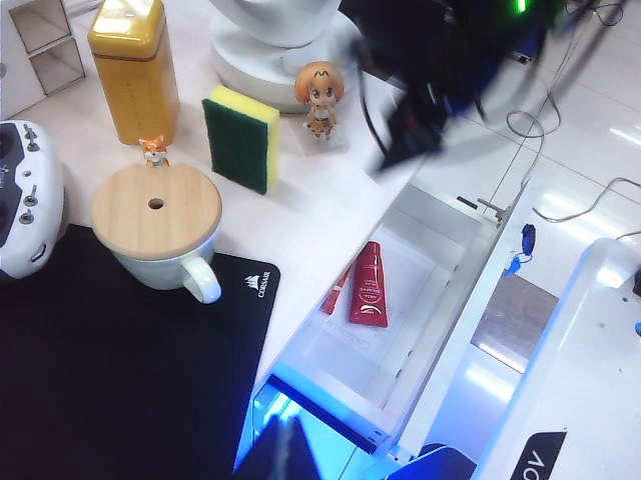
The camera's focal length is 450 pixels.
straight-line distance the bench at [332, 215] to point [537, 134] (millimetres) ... 1544
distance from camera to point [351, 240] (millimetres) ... 498
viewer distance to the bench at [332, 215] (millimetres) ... 515
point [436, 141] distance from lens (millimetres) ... 385
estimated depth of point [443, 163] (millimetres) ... 1621
